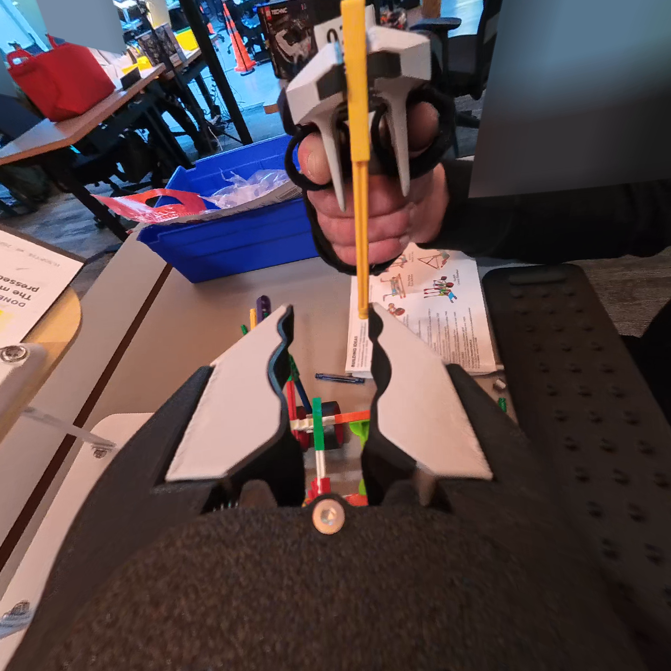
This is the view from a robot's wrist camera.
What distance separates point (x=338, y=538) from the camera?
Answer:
5cm
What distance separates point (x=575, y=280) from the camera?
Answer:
29cm
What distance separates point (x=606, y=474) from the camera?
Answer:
20cm
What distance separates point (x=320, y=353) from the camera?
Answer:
34cm
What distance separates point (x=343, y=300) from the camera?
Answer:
38cm
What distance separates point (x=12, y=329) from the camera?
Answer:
20cm
